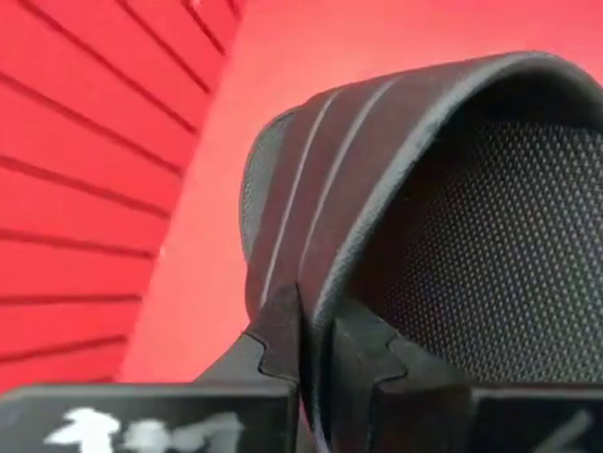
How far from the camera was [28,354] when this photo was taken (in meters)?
0.20

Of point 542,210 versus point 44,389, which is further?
point 542,210

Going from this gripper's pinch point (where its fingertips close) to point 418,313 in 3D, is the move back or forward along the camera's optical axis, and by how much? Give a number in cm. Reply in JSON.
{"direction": "forward", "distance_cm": 3.7}

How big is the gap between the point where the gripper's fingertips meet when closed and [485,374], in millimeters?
71

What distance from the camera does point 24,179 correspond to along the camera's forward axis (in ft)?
0.59

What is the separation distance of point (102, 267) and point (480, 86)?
0.748 ft

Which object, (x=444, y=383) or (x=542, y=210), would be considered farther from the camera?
(x=542, y=210)

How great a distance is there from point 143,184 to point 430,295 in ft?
0.63

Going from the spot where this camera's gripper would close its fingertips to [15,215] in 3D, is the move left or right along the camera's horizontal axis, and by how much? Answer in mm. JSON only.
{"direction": "left", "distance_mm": 136}

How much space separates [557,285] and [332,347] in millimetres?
87

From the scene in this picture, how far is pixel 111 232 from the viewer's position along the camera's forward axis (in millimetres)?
240

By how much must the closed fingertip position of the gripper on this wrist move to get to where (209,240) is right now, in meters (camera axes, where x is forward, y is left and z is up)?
(0.172, 0.066, 0.009)

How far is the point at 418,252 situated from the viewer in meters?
0.15

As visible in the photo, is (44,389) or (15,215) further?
(15,215)

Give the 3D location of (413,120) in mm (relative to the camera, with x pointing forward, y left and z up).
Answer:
(85, -23, 22)

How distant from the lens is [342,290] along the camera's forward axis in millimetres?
86

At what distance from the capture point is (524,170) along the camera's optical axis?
132 mm

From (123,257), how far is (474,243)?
20.9 cm

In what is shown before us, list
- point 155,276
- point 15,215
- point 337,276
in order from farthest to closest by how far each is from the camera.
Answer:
point 155,276
point 15,215
point 337,276

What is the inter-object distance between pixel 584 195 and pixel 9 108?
0.717ft

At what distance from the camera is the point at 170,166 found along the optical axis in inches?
10.91

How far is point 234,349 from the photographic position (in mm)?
67

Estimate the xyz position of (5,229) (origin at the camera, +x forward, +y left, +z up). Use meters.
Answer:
(0.176, 0.138, -0.001)

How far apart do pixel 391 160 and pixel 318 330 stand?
0.04 metres

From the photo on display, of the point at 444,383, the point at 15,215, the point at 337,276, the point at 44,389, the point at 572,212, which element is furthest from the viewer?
the point at 15,215

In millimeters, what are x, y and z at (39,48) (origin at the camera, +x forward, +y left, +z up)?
(174, 119, 81)

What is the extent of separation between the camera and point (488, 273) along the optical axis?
0.14 metres
